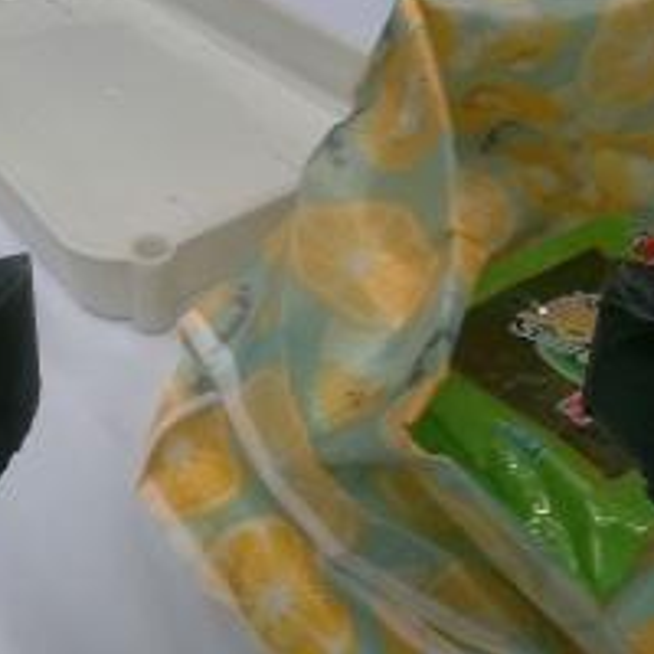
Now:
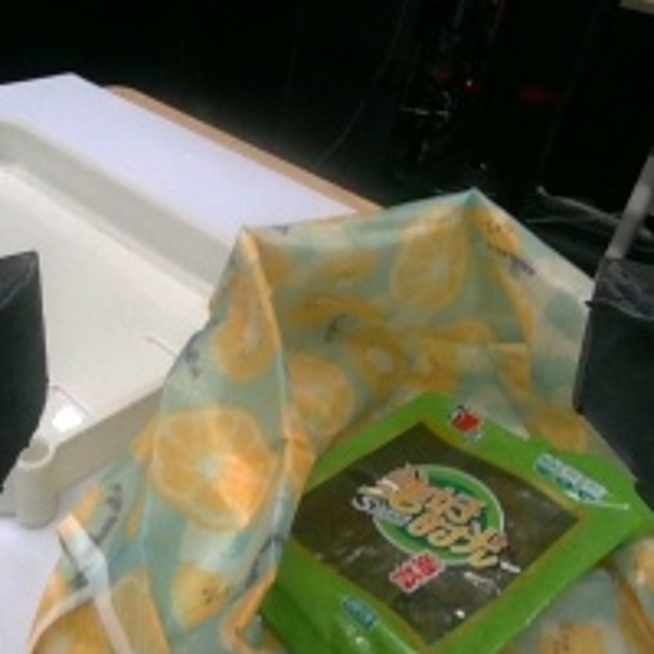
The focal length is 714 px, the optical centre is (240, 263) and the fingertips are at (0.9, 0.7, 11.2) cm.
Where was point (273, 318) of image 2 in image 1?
[440, 93]
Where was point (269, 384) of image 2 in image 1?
[434, 168]
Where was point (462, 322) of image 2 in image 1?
out of view
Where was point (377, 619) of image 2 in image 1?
[545, 448]
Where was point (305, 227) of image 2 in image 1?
out of view
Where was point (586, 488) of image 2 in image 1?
out of view
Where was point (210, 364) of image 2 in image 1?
[357, 153]
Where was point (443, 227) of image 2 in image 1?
out of view
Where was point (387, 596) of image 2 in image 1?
[556, 426]
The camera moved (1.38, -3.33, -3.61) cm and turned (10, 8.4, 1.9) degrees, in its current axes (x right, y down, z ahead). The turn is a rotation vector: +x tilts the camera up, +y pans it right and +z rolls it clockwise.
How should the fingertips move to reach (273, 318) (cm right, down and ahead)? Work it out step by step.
In image 1: (440, 93)
Lens distortion: small
Corrected for the turn = (440, 93) rotated by (-10, -8.4, -1.9) degrees = (324, 219)
Parallax in y = 219 - 318 = -99 px
Pixels from centre = 219 - 263 = -44 px
Depth = (focal length × move down - pixels from centre × move ahead) / parallax = (714 × (-3.33) - (-44) × (-3.61)) / (-99) = (-2377.62 - 158.84) / (-99) = -2536.46 / (-99) = 25.6 cm
Right of the camera = (x - centre x) × depth / focal length = (273 - 240) × 25.6 / 714 = 1.2 cm
Down from the camera = (y - centre y) × depth / focal length = (318 - 263) × 25.6 / 714 = 2.0 cm
Offset = (right, down, depth) - fingertips = (1.2, 2.0, 25.6) - (0.9, 0.7, 11.2) = (0.3, 1.3, 14.4) cm
Between the fingers? no
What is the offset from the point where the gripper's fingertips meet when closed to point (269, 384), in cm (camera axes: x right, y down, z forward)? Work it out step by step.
In image 1: (434, 168)
Lens distortion: small
Corrected for the turn = (434, 168) rotated by (-10, -8.4, -1.9) degrees = (323, 290)
Parallax in y = 290 - 384 = -94 px
Pixels from centre = 290 - 263 = 27 px
Depth = (focal length × move down - pixels from centre × move ahead) / parallax = (714 × (-3.33) - 27 × (-3.61)) / (-94) = (-2377.62 - (-97.47)) / (-94) = -2280.15 / (-94) = 24.3 cm
Right of the camera = (x - centre x) × depth / focal length = (269 - 240) × 24.3 / 714 = 1.0 cm
Down from the camera = (y - centre y) × depth / focal length = (384 - 263) × 24.3 / 714 = 4.1 cm
Offset = (right, down, depth) - fingertips = (1.0, 4.1, 24.3) - (0.9, 0.7, 11.2) = (0.1, 3.4, 13.1) cm
Between the fingers? no
